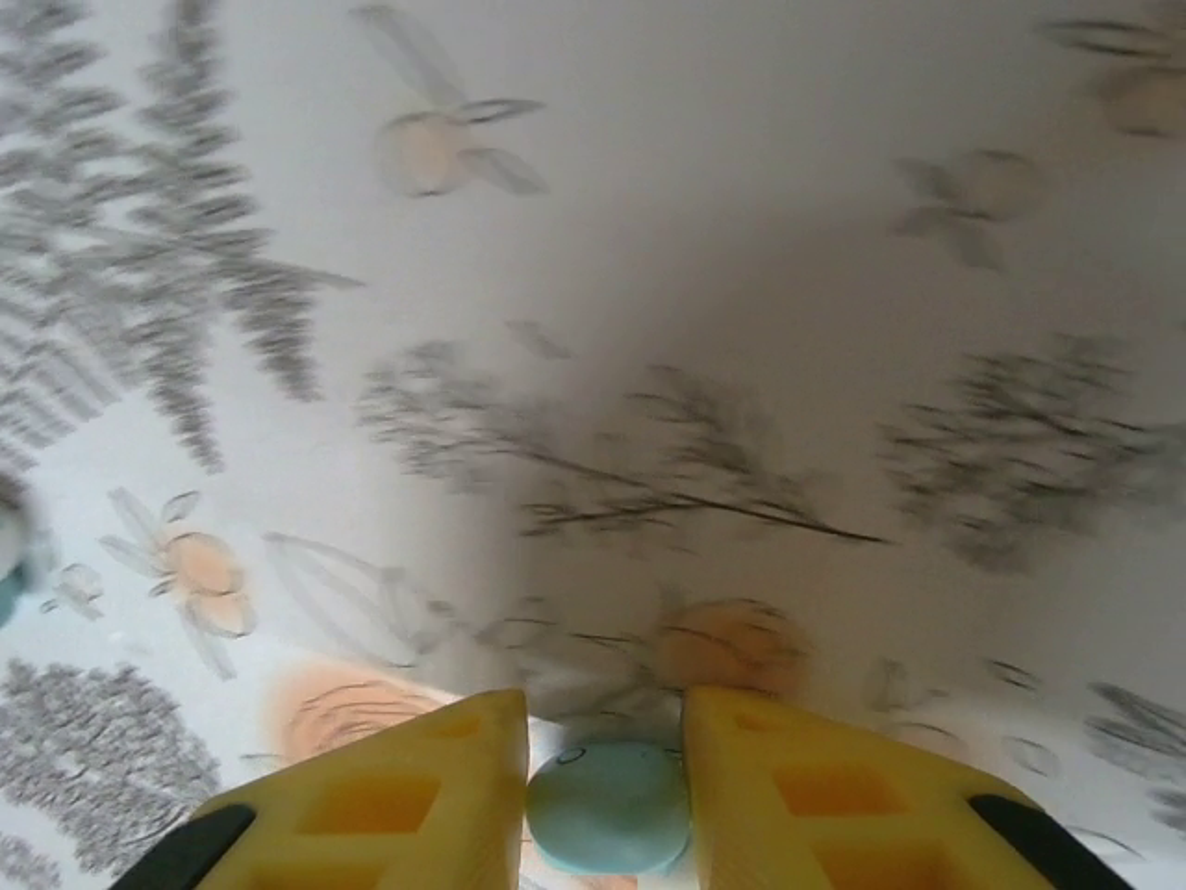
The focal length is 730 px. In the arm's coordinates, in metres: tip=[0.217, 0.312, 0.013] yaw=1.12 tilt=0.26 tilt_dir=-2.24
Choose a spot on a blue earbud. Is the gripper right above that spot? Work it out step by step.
Blue earbud: pixel (606, 813)
Spot straight below the gripper: (611, 709)
Offset right in the image ~ 0.001 m
Offset up in the image ~ -0.009 m
Image right, in the arm's axes = (cos(yaw), sin(yaw)) = (cos(1.12), sin(1.12)) = (0.436, 0.900)
Image up, in the arm's axes = (-sin(yaw), cos(yaw)) = (-0.900, 0.436)
Move = offset right * image right + offset up * image up = 0.001 * (0.436, 0.900) + (-0.009) * (-0.900, 0.436) = (0.009, -0.003) m
New position = tip + move = (0.217, 0.312) + (0.009, -0.003) = (0.226, 0.309) m
Length of the move = sqrt(0.009**2 + (-0.003)**2) = 0.009 m
Lined up (within 0.02 m)? 0.009 < 0.02, so yes
